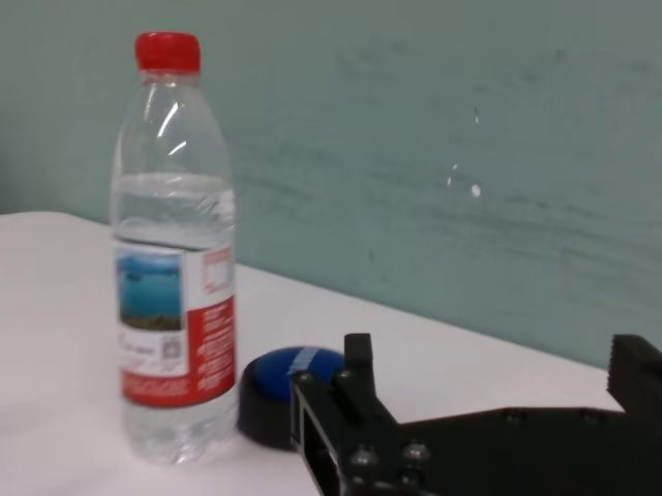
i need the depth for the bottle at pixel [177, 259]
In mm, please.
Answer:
The bottle at pixel [177, 259] appears at a camera distance of 313mm.
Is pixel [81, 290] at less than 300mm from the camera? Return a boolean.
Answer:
False
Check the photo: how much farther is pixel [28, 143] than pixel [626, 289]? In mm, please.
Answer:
Relative to pixel [626, 289], pixel [28, 143] is further back by 549mm.
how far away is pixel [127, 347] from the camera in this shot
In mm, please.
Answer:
Measured from the camera, pixel [127, 347] is 329mm away.
